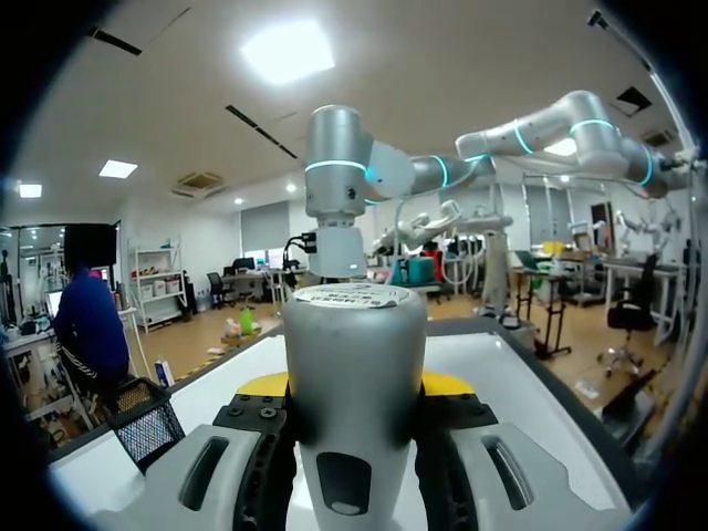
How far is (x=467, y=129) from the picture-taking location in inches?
101.36

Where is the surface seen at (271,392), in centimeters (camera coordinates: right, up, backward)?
(-3.5, -4.7, -8.1)

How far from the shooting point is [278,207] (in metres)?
5.27

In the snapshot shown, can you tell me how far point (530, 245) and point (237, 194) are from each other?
616.2cm

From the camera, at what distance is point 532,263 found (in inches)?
71.67

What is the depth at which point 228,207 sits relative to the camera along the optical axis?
16.635ft

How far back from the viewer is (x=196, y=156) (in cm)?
244.9

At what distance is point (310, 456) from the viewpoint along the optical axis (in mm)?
73

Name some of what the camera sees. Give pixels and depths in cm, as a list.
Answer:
- probe (355, 387): 6.6 cm

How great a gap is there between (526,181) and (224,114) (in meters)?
5.28

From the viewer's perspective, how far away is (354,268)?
35.7 centimetres

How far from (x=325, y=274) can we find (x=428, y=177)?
1.155ft

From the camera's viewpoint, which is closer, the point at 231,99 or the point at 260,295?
the point at 231,99

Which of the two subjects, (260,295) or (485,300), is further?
(260,295)

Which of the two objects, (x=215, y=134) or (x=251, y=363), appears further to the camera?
(x=215, y=134)

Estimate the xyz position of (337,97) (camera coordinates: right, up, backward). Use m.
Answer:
(-0.229, 1.844, -1.938)

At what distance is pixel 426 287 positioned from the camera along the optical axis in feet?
4.62

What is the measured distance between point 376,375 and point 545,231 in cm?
505.8
